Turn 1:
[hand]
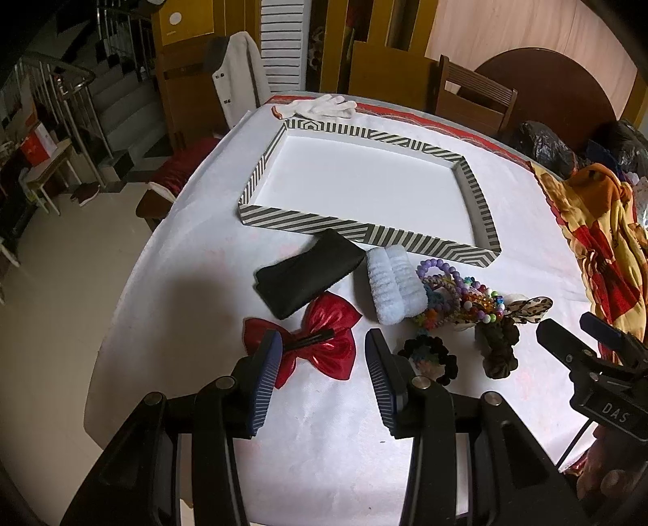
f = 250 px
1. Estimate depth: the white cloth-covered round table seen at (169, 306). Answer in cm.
23.1
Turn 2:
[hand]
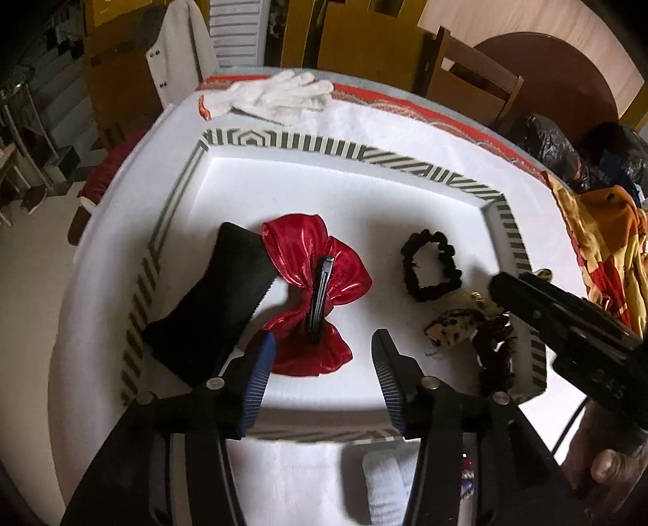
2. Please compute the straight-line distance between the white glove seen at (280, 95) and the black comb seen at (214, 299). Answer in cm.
29.0
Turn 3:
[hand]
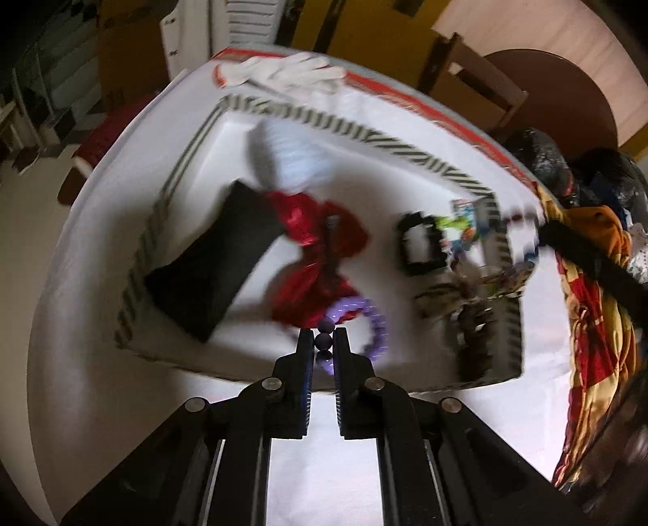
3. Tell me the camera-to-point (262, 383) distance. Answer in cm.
7.9
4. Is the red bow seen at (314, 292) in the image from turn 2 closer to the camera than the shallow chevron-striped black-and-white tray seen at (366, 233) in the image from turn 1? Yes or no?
Yes
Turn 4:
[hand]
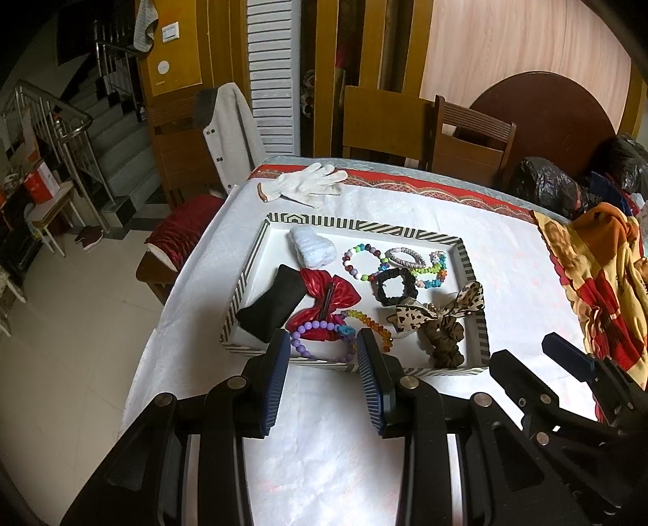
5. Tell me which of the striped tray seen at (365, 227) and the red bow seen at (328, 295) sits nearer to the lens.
red bow
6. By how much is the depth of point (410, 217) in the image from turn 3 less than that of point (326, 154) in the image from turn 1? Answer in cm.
15.5
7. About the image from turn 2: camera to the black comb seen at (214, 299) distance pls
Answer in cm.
13.4
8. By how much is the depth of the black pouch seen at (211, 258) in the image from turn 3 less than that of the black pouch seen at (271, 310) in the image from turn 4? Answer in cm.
15.9
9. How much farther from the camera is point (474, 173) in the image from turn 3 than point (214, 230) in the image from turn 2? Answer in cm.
14.6
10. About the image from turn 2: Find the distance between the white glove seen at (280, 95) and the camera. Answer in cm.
27.2
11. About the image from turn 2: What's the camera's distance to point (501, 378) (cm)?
15.7
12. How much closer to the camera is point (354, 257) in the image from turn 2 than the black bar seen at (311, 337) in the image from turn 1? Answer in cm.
3.6
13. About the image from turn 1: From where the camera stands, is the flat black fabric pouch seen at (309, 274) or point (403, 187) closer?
flat black fabric pouch seen at (309, 274)
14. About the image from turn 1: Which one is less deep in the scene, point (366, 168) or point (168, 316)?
point (168, 316)
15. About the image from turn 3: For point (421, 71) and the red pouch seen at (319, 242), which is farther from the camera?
point (421, 71)
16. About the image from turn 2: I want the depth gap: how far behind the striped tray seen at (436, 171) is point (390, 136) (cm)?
6.5
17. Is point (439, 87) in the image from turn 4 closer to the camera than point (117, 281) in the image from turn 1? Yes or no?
Yes
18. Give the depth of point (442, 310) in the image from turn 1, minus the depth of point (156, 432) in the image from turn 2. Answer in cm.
18.9
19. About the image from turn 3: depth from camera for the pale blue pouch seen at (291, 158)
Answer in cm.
16.2
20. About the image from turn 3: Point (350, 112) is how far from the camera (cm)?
27.8
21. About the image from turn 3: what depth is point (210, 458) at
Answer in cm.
5.5
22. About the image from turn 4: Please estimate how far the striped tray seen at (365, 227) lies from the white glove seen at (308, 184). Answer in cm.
18.1
